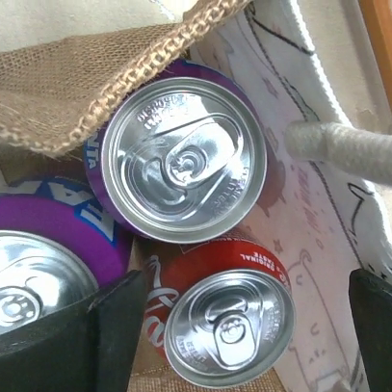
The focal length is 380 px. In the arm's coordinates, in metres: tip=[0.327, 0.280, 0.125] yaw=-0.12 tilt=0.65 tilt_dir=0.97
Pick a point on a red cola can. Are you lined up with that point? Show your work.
Red cola can: at (225, 332)
Going straight down, the gripper lands at: (247, 276)
Gap right in the picture ≈ -0.011 m
Gap up in the picture ≈ -0.020 m
Picture right, in the arm's axes = (cos(yaw), sin(yaw)) = (cos(-0.12), sin(-0.12)) = (0.993, -0.120)
Picture up, in the arm's axes = (-sin(yaw), cos(yaw)) = (0.120, 0.993)
Move = gap right * picture right + gap up * picture up = -0.011 * (0.993, -0.120) + (-0.020) * (0.120, 0.993) = (-0.013, -0.019) m
Goal = tip + move = (0.327, 0.280) + (-0.013, -0.019) = (0.314, 0.261) m
Length of the move = sqrt((-0.013)^2 + (-0.019)^2) = 0.023 m
Lined up (within 0.02 m)? 0.023 >= 0.02, so no
